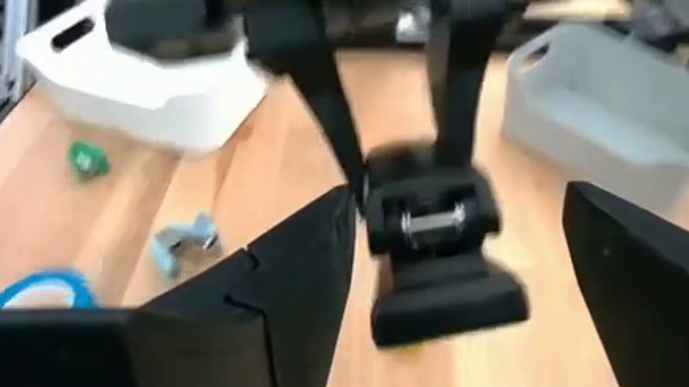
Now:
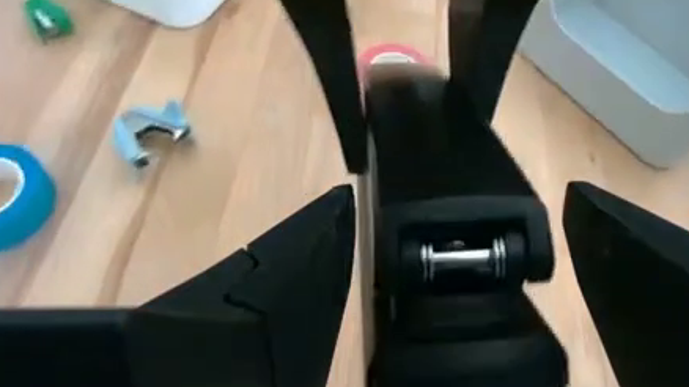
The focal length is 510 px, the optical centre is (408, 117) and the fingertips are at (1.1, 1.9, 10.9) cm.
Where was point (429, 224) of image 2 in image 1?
[405, 196]
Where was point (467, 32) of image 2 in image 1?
[441, 95]
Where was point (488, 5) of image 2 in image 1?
[449, 68]
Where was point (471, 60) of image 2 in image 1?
[446, 114]
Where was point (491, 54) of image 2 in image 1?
[453, 106]
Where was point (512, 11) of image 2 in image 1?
[464, 68]
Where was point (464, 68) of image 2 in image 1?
[444, 124]
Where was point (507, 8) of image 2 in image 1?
[461, 67]
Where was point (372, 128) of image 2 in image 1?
[368, 170]
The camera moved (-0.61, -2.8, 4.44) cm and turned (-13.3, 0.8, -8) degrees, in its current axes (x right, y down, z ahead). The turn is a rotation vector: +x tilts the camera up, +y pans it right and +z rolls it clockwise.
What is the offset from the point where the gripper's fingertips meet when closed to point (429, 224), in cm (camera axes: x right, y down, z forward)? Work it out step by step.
Same point in image 1: (405, 196)
Lens distortion: small
Corrected for the turn = (405, 196) rotated by (13.3, -0.8, 8) degrees = (395, 76)
Shift in y = 76 - 224 = -148 px
Pixels from centre = 76 - 117 = -41 px
Depth = (focal length * move down - pixels from centre * move ahead) / shift = (510 * (-2.8) - (-41) * 4.44) / (-148) = (-1428 - (-182.04)) / (-148) = -1245.96 / (-148) = 8.4 cm
Right of the camera = (x - centre x) * depth / focal length = (429 - 408) * 8.4 / 510 = 0.3 cm
Down from the camera = (y - centre y) * depth / focal length = (224 - 117) * 8.4 / 510 = 1.8 cm
Offset = (right, down, depth) - fingertips = (0.3, 1.8, 8.4) - (1.1, 1.9, 10.9) = (-0.8, -0.1, -2.5) cm
Is that point where the fingertips would close? yes
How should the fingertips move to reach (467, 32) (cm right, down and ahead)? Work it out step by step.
Same point in image 1: (441, 95)
Lens distortion: small
Corrected for the turn = (441, 95) rotated by (13.3, -0.8, 8) degrees = (446, -22)
Shift in y = -22 - 32 = -54 px
Pixels from centre = -22 - 117 = -139 px
Depth = (focal length * move down - pixels from centre * move ahead) / shift = (510 * (-2.8) - (-139) * 4.44) / (-54) = (-1428 - (-617.16)) / (-54) = -810.84 / (-54) = 15.0 cm
Right of the camera = (x - centre x) * depth / focal length = (467 - 408) * 15.0 / 510 = 1.7 cm
Down from the camera = (y - centre y) * depth / focal length = (32 - 117) * 15.0 / 510 = -2.5 cm
Offset = (right, down, depth) - fingertips = (1.7, -2.5, 15.0) - (1.1, 1.9, 10.9) = (0.6, -4.4, 4.1) cm
Is that point where the fingertips would close? no
